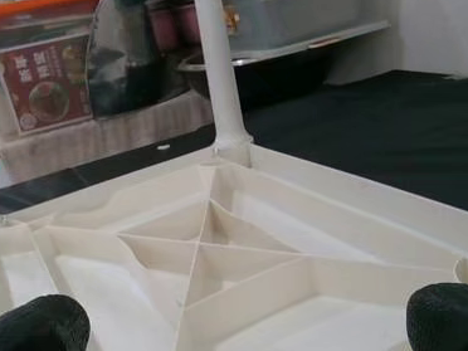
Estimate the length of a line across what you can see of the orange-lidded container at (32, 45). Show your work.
Physical span ≈ 26.4 cm
Edges: (23, 1), (51, 127)
Span in pixels = √((51 - 23)² + (127 - 1)²) = 129 px
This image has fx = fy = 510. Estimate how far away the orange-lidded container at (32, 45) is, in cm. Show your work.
Depth = focal length · physical span / span in pixels = 510 · 26.4 / 129 = 104.4 cm
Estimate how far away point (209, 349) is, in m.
0.334
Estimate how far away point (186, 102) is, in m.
1.204
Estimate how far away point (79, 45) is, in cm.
111.6
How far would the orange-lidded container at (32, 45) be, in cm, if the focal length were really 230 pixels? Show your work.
Depth = focal length · physical span / span in pixels = 230 · 26.4 / 129 = 47.1 cm
